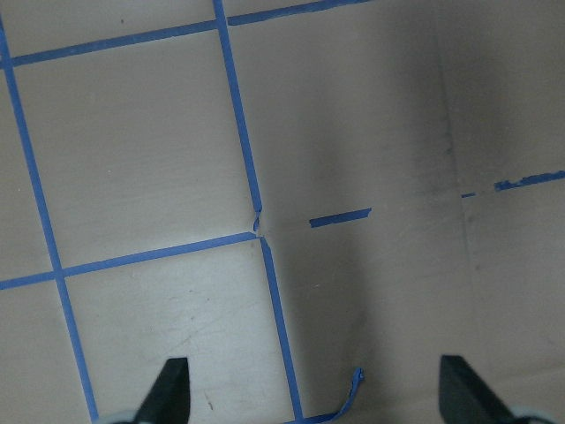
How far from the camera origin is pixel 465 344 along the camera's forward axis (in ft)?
1.66

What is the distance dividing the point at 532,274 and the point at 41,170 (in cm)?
59.7

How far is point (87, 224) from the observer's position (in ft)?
1.55

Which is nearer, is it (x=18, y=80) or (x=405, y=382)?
(x=18, y=80)

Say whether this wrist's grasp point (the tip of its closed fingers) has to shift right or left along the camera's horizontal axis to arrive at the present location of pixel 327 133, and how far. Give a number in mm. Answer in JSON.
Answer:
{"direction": "right", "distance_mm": 36}

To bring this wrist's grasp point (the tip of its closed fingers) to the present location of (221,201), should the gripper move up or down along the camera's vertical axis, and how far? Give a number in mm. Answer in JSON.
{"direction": "up", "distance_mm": 70}

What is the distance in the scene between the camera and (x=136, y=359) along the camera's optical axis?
49.1cm

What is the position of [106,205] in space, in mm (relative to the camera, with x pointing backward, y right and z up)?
(-472, -208, 7)

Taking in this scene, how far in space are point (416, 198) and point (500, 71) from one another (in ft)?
0.58

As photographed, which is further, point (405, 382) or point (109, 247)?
point (405, 382)

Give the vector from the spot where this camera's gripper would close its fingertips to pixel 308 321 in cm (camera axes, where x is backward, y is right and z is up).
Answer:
(-33.5, 1.5, -7.5)

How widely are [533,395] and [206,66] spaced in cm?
57.1

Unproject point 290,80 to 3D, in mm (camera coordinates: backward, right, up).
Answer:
(-467, 5, 150)

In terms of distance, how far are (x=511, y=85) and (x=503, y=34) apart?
0.194ft

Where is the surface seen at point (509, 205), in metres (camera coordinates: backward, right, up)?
(-0.491, 0.269, 0.007)

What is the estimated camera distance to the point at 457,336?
1.656ft

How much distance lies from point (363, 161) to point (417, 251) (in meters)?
0.13

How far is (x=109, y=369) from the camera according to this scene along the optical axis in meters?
0.49

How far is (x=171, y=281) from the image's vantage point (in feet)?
1.59

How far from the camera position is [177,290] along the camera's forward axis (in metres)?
0.48

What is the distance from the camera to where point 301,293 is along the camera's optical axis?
0.49m

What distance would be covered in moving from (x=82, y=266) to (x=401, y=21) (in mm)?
464

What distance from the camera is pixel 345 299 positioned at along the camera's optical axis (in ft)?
1.62

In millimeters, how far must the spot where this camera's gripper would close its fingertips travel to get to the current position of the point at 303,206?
328
